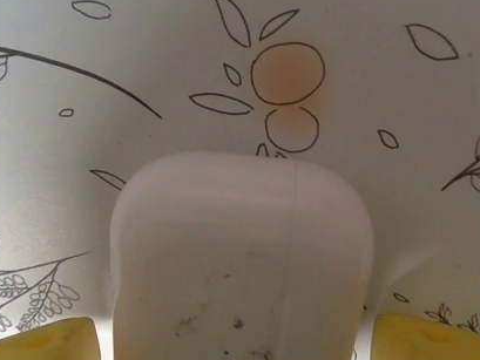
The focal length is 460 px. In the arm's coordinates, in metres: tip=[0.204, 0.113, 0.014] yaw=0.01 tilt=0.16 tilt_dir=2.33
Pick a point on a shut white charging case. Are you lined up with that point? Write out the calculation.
Shut white charging case: pixel (238, 280)
Spot straight below the gripper: (235, 337)
Gap right in the image ≈ 0.002 m
Gap up in the image ≈ 0.019 m
Image right, in the arm's axes = (cos(yaw), sin(yaw)) = (cos(0.01), sin(0.01)) = (1.000, 0.010)
Image up, in the arm's axes = (-sin(yaw), cos(yaw)) = (-0.010, 1.000)
Move = gap right * image right + gap up * image up = 0.002 * (1.000, 0.010) + 0.019 * (-0.010, 1.000) = (0.002, 0.019) m
Goal = tip + move = (0.204, 0.113) + (0.002, 0.019) = (0.206, 0.132) m
Length of the move = sqrt(0.002^2 + 0.019^2) = 0.019 m
Lined up (within 0.02 m)? 0.019 < 0.02, so yes
